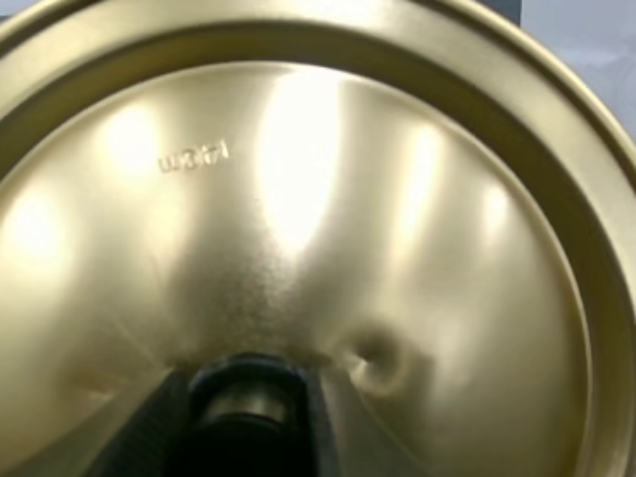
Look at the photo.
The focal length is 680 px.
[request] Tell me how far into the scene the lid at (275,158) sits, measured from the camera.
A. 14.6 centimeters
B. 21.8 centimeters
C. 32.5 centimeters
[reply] A
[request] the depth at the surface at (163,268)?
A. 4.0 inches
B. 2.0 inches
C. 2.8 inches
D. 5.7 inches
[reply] D
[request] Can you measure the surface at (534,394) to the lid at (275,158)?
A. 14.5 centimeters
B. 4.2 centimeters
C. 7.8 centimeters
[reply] C
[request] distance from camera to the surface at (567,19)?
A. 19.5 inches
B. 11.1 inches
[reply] A
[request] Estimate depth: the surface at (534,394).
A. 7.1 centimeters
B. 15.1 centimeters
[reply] B
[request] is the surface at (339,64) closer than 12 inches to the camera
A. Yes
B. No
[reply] A
